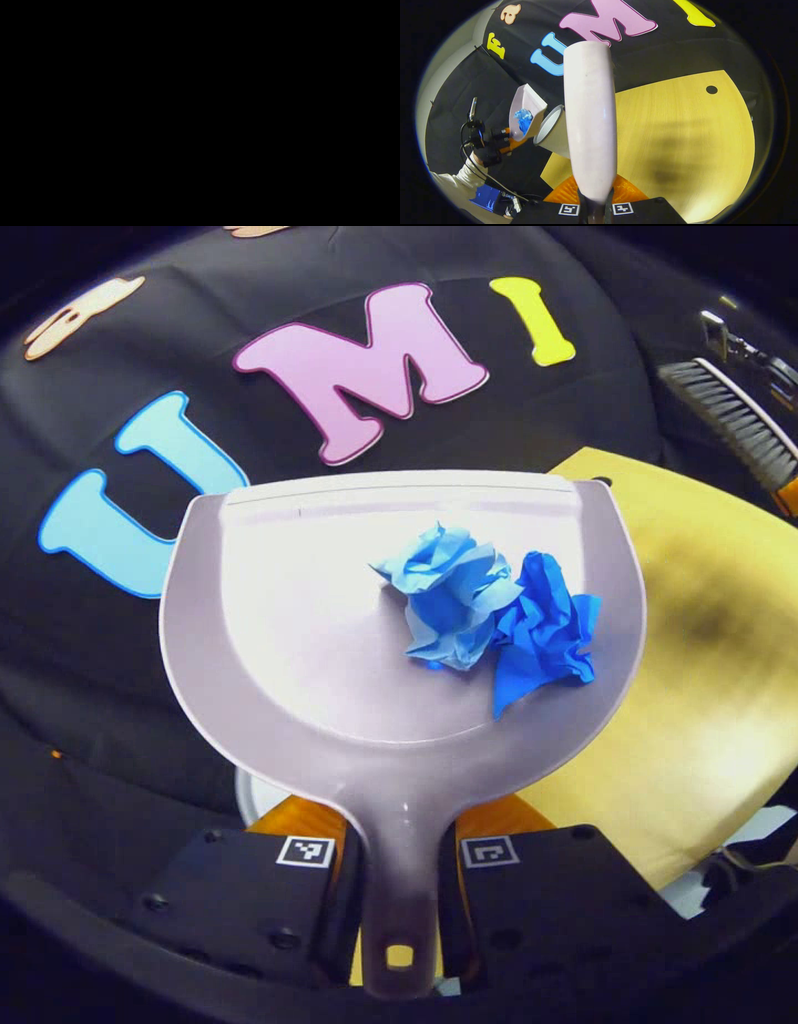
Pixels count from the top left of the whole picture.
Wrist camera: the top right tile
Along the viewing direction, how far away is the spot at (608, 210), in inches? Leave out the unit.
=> 2.2
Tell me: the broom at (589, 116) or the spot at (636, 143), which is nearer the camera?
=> broom at (589, 116)
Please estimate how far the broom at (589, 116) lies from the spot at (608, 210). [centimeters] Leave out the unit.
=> 8.1
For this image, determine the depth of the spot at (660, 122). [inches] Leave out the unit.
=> 18.2
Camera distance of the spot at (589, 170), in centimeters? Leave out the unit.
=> 8.4
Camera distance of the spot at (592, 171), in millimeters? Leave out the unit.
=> 84
